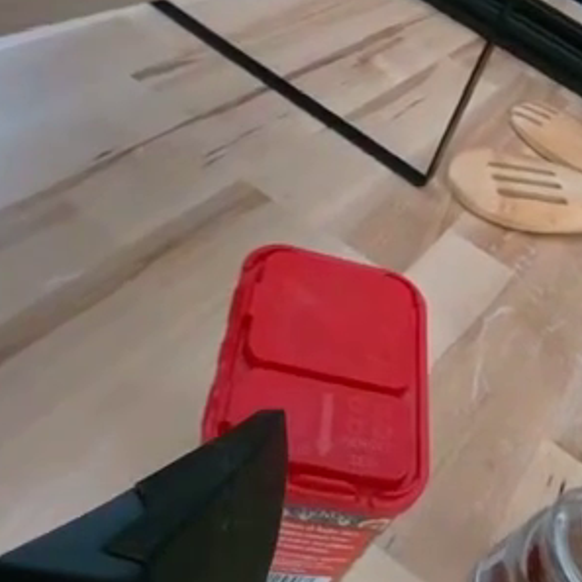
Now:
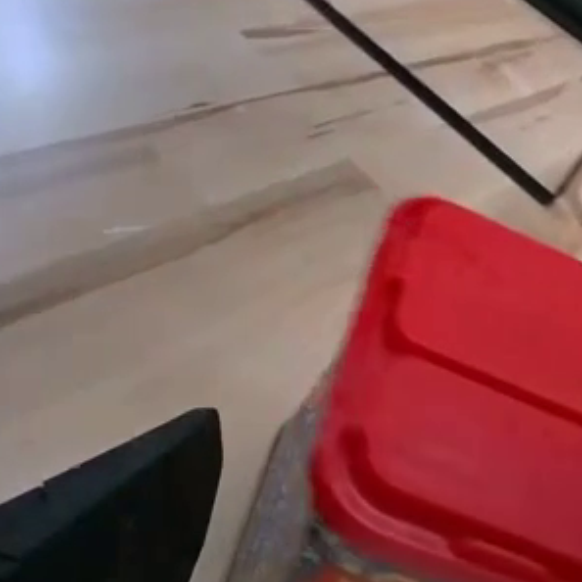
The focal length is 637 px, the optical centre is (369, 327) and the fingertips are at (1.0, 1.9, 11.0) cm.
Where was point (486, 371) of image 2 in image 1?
[311, 369]
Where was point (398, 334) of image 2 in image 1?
[250, 354]
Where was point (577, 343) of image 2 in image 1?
[379, 338]
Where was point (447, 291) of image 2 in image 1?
[283, 318]
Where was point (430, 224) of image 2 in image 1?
[269, 269]
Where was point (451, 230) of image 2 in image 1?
[285, 271]
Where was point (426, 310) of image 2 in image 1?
[267, 335]
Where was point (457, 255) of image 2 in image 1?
[290, 290]
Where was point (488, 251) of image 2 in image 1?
[313, 281]
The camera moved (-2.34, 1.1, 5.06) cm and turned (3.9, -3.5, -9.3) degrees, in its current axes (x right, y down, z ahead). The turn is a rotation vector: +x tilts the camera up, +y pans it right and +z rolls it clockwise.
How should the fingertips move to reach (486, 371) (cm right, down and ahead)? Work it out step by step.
Same point in image 1: (311, 369)
Lens distortion: small
With the camera's turn undone = (311, 369) rotated by (-3.9, 3.5, 9.3) degrees = (340, 406)
Shift in x = 340 - 486 = -146 px
Pixels from centre = 340 - 369 = -29 px
Depth = (focal length * move right - pixels from centre * move ahead) / shift = (637 * (-2.34) - (-29) * 5.06) / (-146) = (-1490.58 - (-146.74)) / (-146) = -1343.84 / (-146) = 9.2 cm
Right of the camera = (x - centre x) * depth / focal length = (486 - 369) * 9.2 / 637 = 1.7 cm
Down from the camera = (y - centre y) * depth / focal length = (371 - 327) * 9.2 / 637 = 0.6 cm
Offset = (right, down, depth) - fingertips = (1.7, 0.6, 9.2) - (1.0, 1.9, 11.0) = (0.7, -1.3, -1.8) cm
Between the fingers? maybe
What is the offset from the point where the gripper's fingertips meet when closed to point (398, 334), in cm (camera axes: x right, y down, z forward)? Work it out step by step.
Same point in image 1: (250, 354)
Lens distortion: small
With the camera's turn undone = (250, 354) rotated by (-3.9, 3.5, 9.3) degrees = (283, 381)
Shift in x = 283 - 398 = -115 px
Pixels from centre = 283 - 369 = -86 px
Depth = (focal length * move right - pixels from centre * move ahead) / shift = (637 * (-2.34) - (-86) * 5.06) / (-115) = (-1490.58 - (-435.16)) / (-115) = -1055.42 / (-115) = 9.2 cm
Right of the camera = (x - centre x) * depth / focal length = (398 - 369) * 9.2 / 637 = 0.4 cm
Down from the camera = (y - centre y) * depth / focal length = (334 - 327) * 9.2 / 637 = 0.1 cm
Offset = (right, down, depth) - fingertips = (0.4, 0.1, 9.2) - (1.0, 1.9, 11.0) = (-0.6, -1.8, -1.8) cm
Between the fingers? no
